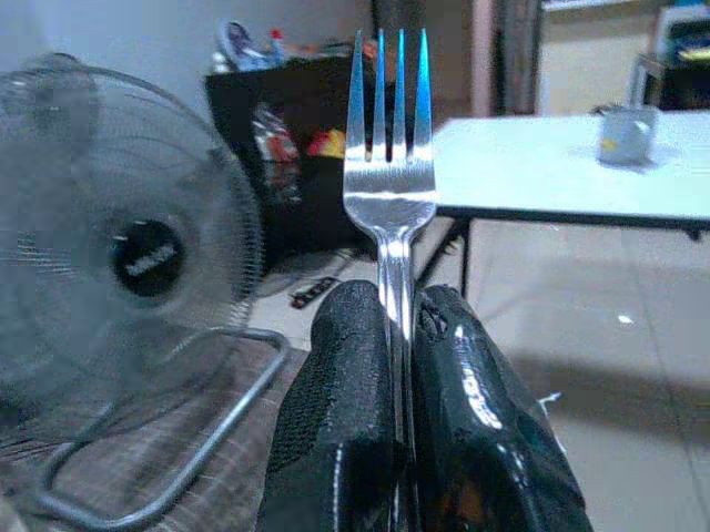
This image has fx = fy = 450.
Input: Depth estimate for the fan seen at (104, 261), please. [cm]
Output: Around 52.3 cm.
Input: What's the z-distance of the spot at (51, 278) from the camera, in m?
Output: Around 0.494 m.
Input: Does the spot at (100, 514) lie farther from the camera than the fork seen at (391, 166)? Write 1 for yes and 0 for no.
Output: 1
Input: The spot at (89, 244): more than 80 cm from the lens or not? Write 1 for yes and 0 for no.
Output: 0
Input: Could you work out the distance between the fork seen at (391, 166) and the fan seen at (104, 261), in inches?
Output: Around 19.7 in.
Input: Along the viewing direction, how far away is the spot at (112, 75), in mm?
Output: Around 534 mm.
